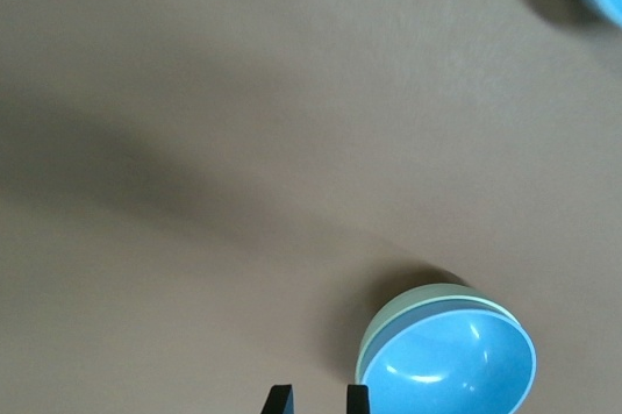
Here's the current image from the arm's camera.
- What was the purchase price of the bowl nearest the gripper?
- The price of the bowl cannot be determined from the photo.
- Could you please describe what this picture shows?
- The picture shows a blue bowl nested with a pale green bowl on a plain greyish-beige surface, with dark gripper tips at the bottom edge and part of another blue object in the top right corner.
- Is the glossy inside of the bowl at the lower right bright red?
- No, the glossy inside of that bowl is blue.
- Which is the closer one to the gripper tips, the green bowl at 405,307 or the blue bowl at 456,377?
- The green bowl
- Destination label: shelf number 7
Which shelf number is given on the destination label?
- Shelf number 7.
